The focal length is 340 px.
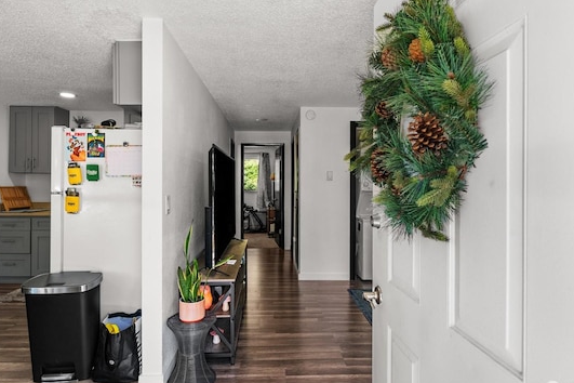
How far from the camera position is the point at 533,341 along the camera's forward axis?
25.1 inches

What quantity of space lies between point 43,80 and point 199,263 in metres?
2.55

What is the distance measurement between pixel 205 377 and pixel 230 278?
0.63 m

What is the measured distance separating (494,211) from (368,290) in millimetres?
3658

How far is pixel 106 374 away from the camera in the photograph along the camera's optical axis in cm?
224

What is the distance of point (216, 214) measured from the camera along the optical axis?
265 cm

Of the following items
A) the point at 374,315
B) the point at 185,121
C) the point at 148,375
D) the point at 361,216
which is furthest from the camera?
the point at 361,216

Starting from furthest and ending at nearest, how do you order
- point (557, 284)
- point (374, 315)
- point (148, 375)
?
point (148, 375) > point (374, 315) > point (557, 284)

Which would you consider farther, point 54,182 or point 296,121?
point 296,121

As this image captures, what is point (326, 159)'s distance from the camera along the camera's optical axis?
15.4 feet

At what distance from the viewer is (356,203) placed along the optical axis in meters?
4.80

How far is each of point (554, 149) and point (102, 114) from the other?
219 inches

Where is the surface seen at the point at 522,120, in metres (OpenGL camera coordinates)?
(0.45, 0.13, -0.66)

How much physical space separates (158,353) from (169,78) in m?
1.77

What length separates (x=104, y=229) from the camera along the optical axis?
251 centimetres

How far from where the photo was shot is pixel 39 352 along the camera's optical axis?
224 cm

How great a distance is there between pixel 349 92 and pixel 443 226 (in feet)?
10.4

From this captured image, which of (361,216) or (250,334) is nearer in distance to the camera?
(250,334)

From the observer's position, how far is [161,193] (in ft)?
7.01

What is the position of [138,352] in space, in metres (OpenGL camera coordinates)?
(-0.98, -1.06, -2.30)

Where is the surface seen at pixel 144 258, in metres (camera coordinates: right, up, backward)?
(-0.88, -0.41, -2.13)

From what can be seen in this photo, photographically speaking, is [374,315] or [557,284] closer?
[557,284]

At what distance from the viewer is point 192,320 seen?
2194 millimetres
